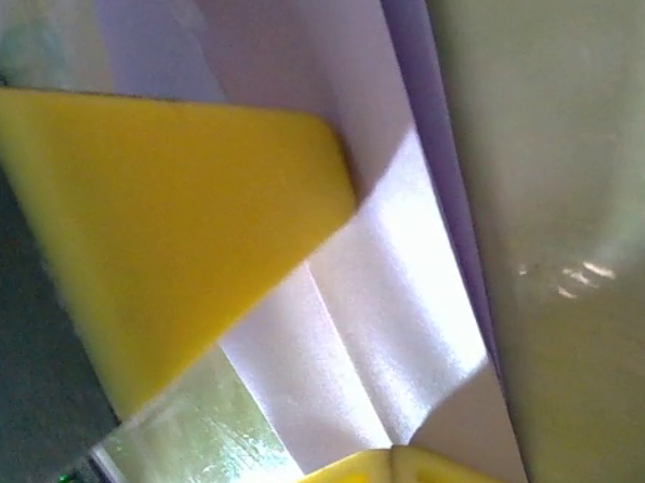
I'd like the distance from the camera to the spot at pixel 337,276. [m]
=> 0.092 meters
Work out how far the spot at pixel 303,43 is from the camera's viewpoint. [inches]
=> 3.2 inches
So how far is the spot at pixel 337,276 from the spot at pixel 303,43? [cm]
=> 3.5 centimeters
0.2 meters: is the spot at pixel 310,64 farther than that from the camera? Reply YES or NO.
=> NO
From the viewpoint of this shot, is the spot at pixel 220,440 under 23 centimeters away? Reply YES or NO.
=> YES
